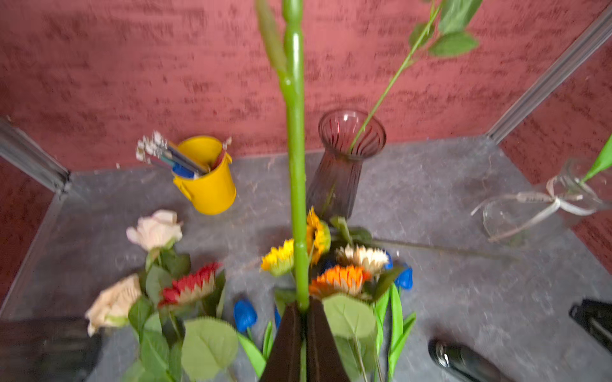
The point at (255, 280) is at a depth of 39.0 centimetres.
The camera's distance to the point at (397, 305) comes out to 36.7 centimetres.
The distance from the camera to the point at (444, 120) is 61.6 centimetres.
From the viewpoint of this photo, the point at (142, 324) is 31.4 centimetres away.
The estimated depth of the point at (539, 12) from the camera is 42.1 centimetres.
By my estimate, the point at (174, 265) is 37.9 centimetres from the camera.
